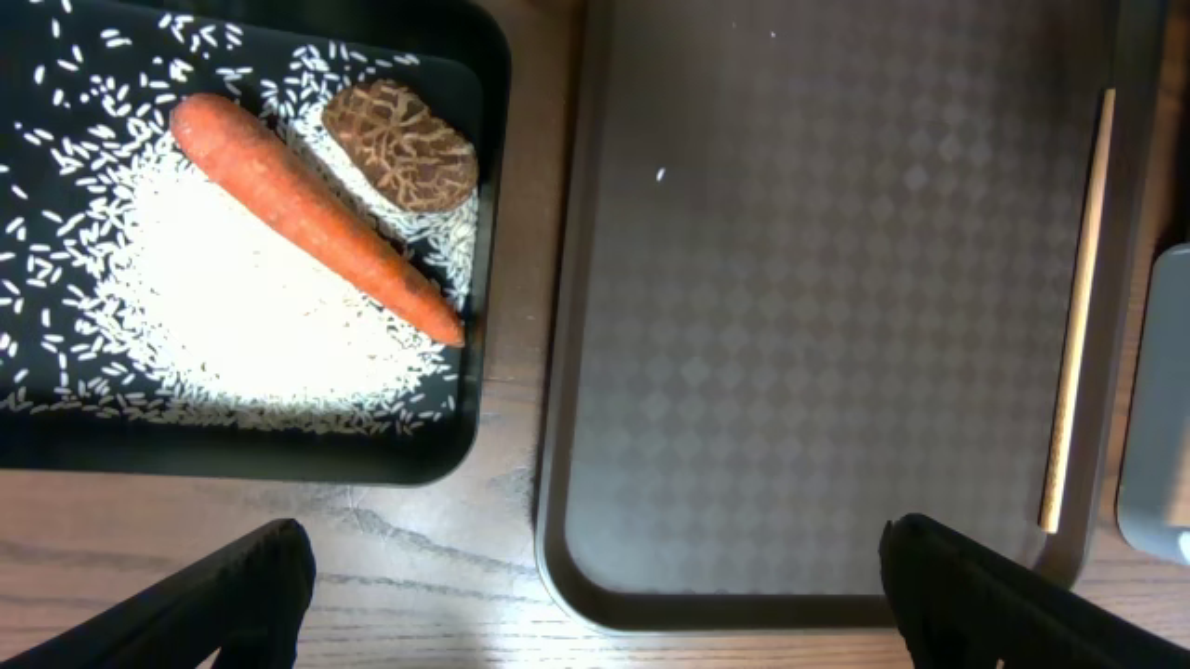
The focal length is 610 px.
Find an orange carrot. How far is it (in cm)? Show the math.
Pixel: (237, 151)
Endpoints: (300, 246), (339, 202)
Span in the image = √((339 - 300)² + (246 - 202)²) = 59 px
Actual span ≈ 2.3 cm
Distance from the camera = focal length · actual span / span in the image = 610 · 2.3 / 59 = 23.8 cm
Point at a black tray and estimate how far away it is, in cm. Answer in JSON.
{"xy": [443, 30], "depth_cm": 24.7}
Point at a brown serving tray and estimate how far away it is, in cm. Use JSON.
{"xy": [824, 251], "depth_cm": 29.8}
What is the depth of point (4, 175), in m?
0.233
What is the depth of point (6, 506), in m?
0.244
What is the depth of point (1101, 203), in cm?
32.2
